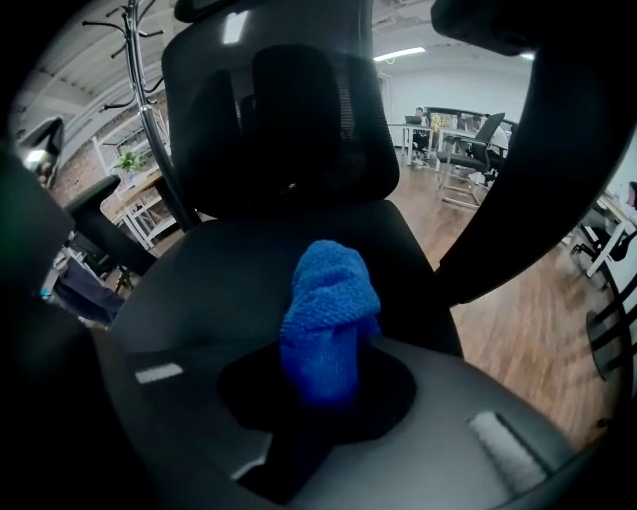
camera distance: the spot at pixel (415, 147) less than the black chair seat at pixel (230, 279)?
no
